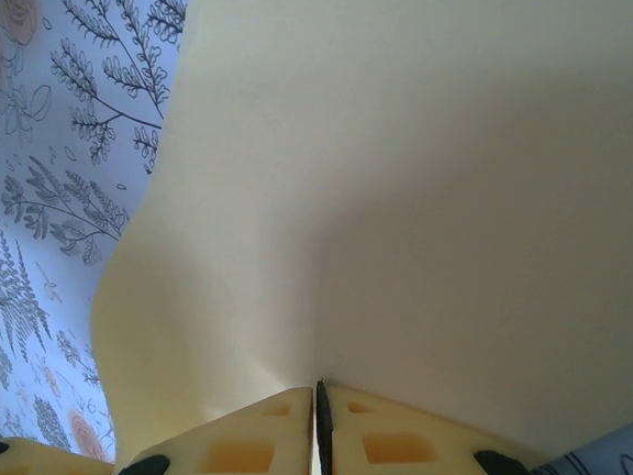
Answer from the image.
[INFO] nearer to lens (point (359,335) / point (55,20)): point (359,335)
[INFO] nearer of point (356,411) and point (148,245): point (356,411)
[INFO] point (214,23) depth estimate: 8.2cm
[INFO] Euclidean point (148,245)–point (356,411): 7.6cm
[INFO] depth at point (387,331): 7.7cm
[INFO] point (160,165) depth: 10.6cm
[INFO] Euclidean point (359,335)–point (214,23): 6.6cm
